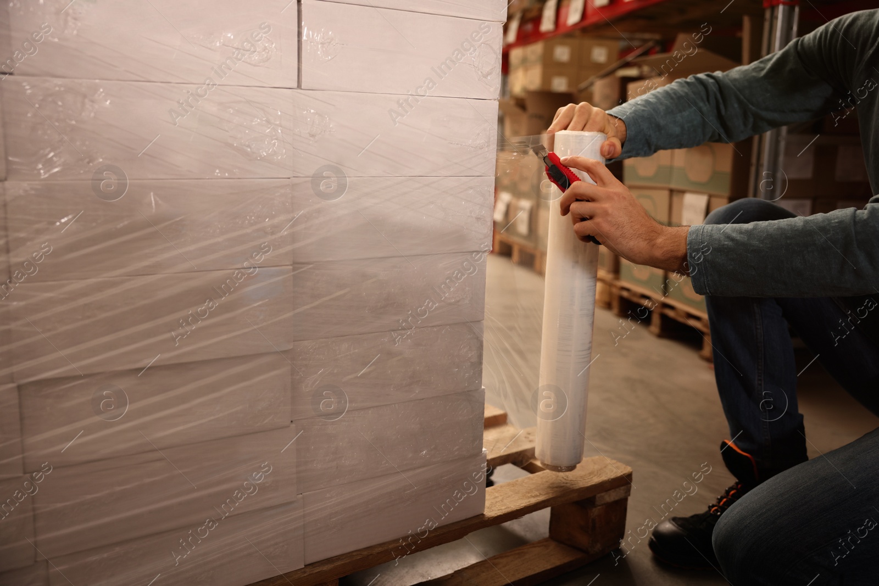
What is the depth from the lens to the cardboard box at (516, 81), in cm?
573.4
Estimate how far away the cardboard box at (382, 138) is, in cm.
120.3
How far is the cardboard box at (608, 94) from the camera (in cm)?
417.2
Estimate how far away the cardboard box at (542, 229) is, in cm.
167.1
